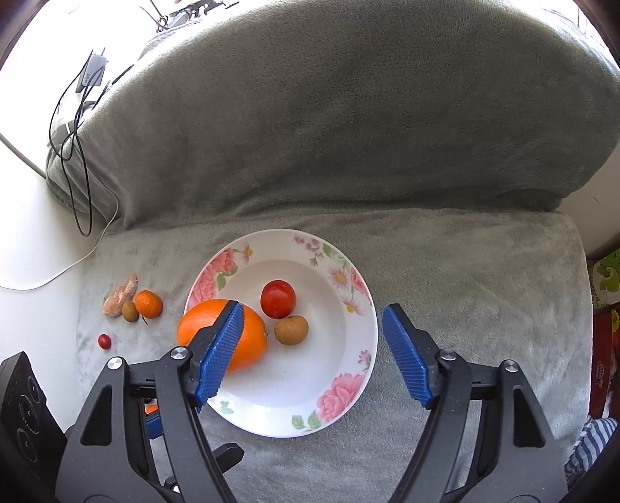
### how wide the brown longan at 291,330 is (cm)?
2.9

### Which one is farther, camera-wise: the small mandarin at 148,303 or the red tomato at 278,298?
small mandarin

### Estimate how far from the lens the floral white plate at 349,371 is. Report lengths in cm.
15.6

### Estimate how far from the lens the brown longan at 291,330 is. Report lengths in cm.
18.1

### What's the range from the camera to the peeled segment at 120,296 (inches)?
10.2

